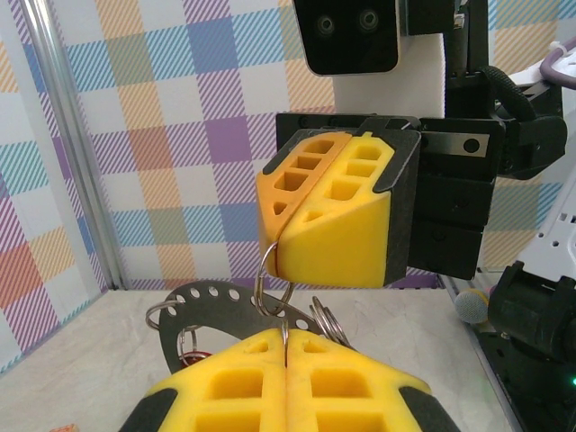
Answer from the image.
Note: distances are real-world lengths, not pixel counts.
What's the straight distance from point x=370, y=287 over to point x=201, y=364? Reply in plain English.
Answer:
As the crow flies, point x=370, y=287 to point x=201, y=364 is 2.4 in.
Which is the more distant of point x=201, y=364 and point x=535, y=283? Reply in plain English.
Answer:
Of point x=201, y=364 and point x=535, y=283, the one farther from the camera is point x=535, y=283.
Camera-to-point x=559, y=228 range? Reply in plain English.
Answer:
Looking through the camera, point x=559, y=228 is about 13.9 in away.
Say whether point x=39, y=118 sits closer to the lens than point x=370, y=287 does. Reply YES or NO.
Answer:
NO
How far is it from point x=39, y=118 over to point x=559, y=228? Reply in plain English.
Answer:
Taking depth into account, point x=39, y=118 and point x=559, y=228 are 34.0 in apart.
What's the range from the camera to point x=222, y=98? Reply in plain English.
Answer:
Looking through the camera, point x=222, y=98 is about 27.2 in away.
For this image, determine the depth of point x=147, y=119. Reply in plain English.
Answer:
The camera is separated from point x=147, y=119 by 28.9 in.
